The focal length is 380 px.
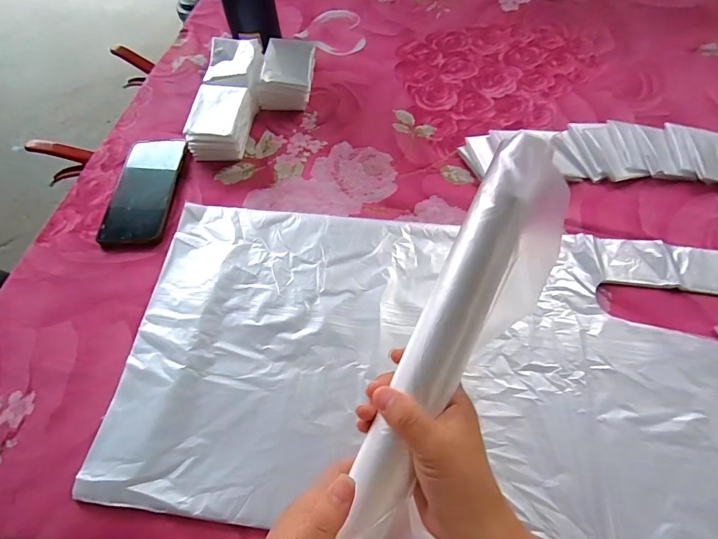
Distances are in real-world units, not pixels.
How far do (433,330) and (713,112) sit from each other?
0.545 m

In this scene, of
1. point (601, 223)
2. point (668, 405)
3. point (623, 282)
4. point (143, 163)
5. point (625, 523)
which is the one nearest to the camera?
point (625, 523)

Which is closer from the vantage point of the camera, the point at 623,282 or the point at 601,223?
the point at 623,282

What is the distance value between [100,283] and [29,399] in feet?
0.413

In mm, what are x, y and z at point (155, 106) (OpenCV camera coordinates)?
(-299, -238, 561)

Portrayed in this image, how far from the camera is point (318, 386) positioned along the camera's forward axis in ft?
1.171

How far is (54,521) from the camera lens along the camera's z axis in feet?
1.062

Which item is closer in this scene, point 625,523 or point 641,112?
point 625,523

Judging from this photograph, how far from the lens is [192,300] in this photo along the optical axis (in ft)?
1.307

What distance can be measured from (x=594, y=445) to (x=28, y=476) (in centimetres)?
49.2

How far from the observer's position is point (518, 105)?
53.4 centimetres

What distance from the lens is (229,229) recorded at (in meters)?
0.440

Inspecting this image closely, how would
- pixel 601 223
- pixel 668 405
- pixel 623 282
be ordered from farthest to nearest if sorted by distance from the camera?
pixel 601 223 > pixel 623 282 > pixel 668 405

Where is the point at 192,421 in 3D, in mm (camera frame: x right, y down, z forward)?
(-150, 137, 344)

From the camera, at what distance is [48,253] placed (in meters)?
0.440

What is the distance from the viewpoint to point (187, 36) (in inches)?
24.87

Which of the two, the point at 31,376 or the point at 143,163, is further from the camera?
the point at 143,163

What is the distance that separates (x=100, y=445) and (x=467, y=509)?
31.1cm

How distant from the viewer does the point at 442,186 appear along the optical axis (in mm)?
464

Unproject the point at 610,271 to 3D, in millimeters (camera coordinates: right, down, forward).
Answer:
(264, 3, 401)

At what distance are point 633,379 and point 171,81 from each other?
2.313 feet

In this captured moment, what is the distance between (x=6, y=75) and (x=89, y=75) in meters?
0.350

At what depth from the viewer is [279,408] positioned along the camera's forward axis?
0.349 metres
